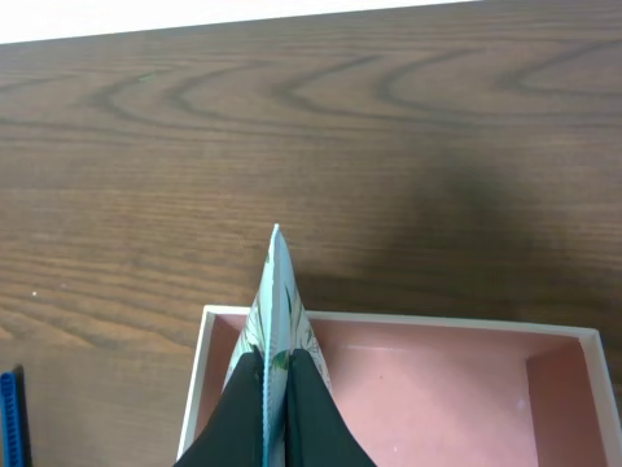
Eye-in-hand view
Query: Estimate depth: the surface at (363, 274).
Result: The range from the camera to the surface at (363, 274) is 31.8 cm.
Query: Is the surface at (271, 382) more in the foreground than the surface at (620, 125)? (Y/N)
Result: Y
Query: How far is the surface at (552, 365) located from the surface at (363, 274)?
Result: A straight line from the surface at (552, 365) to the surface at (363, 274) would be 12.8 cm long.
